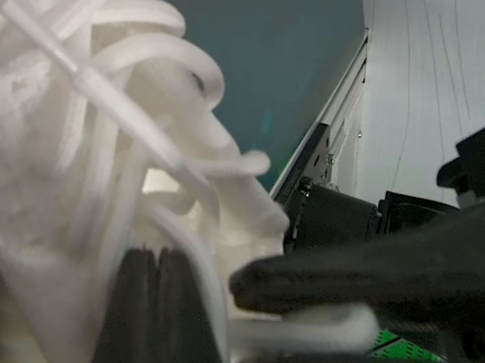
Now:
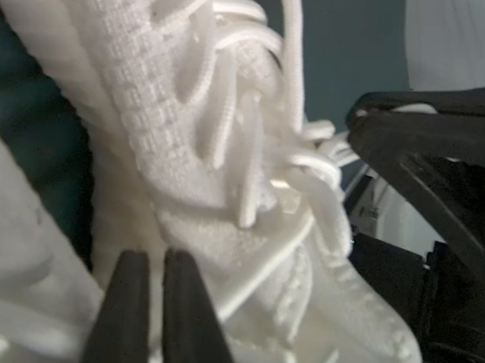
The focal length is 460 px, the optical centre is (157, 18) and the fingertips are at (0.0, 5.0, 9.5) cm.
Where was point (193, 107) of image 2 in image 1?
[60, 188]
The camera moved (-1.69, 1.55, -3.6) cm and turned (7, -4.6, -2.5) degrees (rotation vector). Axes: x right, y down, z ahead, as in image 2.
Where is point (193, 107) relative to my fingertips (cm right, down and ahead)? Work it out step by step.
In image 1: (60, 188)
Lens distortion: small
Without the rotation = (60, 188) rotated by (-7, 4.6, 2.5) degrees = (85, 248)
Shift in y = 248 - 107 = 141 px
Pixels from centre = 248 - 18 = 230 px
Depth = (focal length * move down - pixels from centre * move ahead) / shift = (460 * 1.55 - 230 * (-3.6)) / 141 = (713 - (-828)) / 141 = 1541 / 141 = 10.9 cm
Right of the camera = (x - centre x) * depth / focal length = (193 - 157) * 10.9 / 460 = 0.9 cm
Down from the camera = (y - centre y) * depth / focal length = (107 - 18) * 10.9 / 460 = 2.1 cm
Offset = (right, down, depth) - fingertips = (0.9, 2.1, 10.9) - (0.0, 5.0, 9.5) = (0.9, -2.9, 1.4) cm
Between the fingers? no
